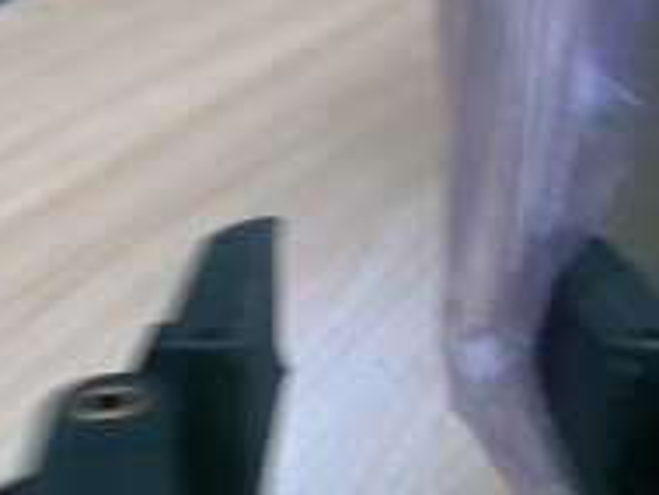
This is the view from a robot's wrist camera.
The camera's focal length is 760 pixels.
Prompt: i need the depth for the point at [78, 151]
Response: That's 29.6 centimetres.

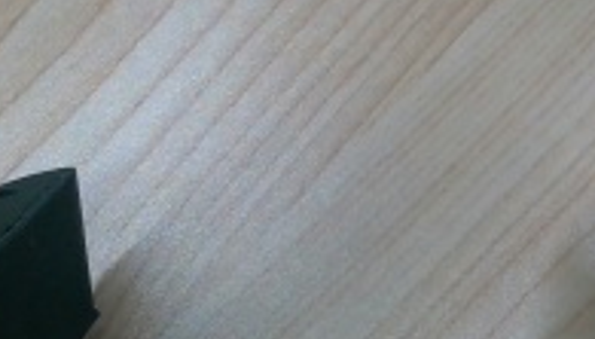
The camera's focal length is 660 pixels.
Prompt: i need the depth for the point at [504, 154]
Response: That's 11.1 centimetres.

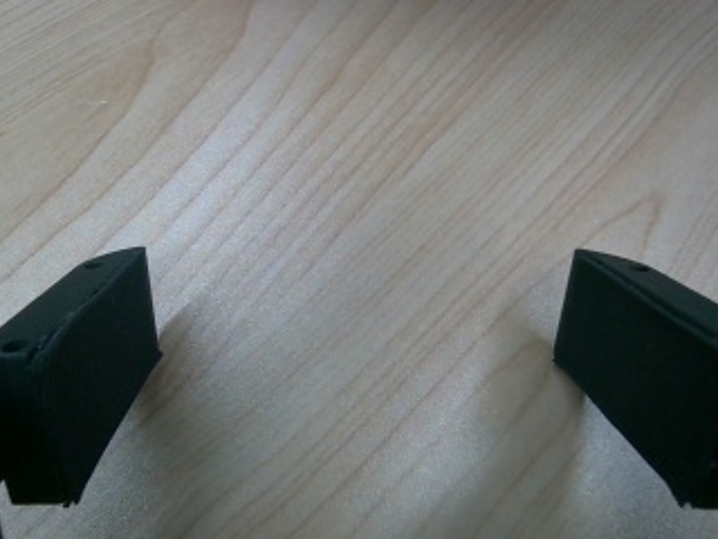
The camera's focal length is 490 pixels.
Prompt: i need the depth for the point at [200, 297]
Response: That's 10.2 centimetres.

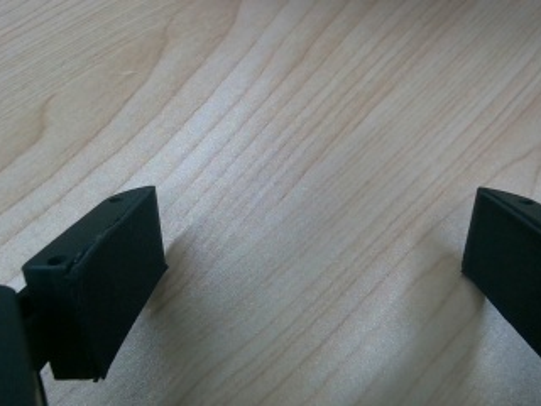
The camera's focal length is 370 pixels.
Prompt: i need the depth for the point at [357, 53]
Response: That's 13.3 centimetres.

